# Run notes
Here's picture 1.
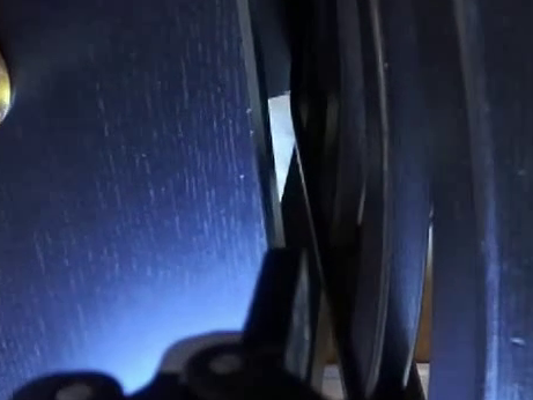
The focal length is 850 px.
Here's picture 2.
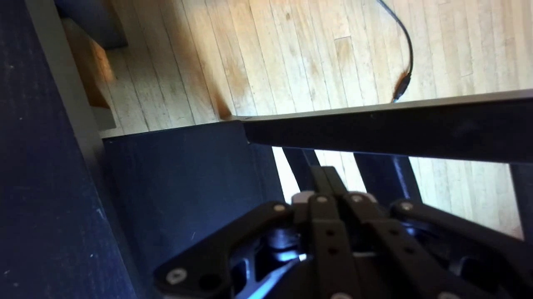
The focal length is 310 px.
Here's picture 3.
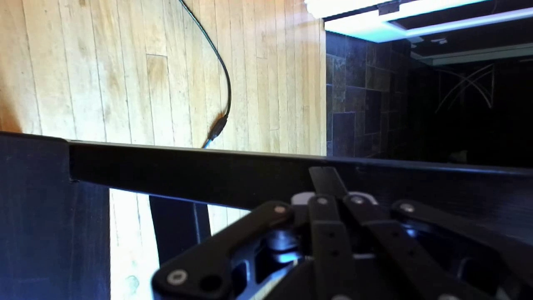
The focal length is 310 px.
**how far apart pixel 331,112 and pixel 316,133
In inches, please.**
8.2 in

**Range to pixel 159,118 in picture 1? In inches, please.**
17.0 in

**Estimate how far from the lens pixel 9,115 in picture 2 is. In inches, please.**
6.0 in

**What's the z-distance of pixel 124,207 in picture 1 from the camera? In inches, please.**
18.3 in

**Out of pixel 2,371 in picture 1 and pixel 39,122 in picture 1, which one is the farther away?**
Pixel 2,371 in picture 1

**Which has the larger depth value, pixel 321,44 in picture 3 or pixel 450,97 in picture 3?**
Pixel 450,97 in picture 3

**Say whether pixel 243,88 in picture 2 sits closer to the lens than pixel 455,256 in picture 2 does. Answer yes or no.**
No

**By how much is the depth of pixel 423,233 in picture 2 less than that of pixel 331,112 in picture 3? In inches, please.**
60.7 in

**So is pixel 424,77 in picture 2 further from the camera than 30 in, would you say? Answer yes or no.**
Yes

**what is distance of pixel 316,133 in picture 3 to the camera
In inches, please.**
59.8 in

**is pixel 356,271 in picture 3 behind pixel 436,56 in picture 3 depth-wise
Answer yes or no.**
No

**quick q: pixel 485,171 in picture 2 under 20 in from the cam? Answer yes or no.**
No

